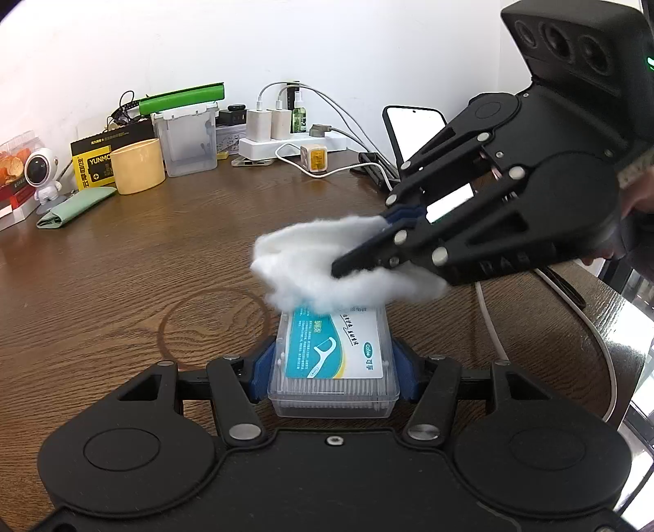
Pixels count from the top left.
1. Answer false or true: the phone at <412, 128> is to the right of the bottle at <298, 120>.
True
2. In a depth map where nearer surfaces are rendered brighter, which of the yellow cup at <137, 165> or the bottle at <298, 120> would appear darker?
The bottle
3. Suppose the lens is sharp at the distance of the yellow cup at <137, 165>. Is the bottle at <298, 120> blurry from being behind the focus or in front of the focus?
Behind the focus
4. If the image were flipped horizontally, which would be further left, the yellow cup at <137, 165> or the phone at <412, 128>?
The phone
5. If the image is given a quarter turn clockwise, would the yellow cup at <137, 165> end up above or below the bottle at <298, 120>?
Above
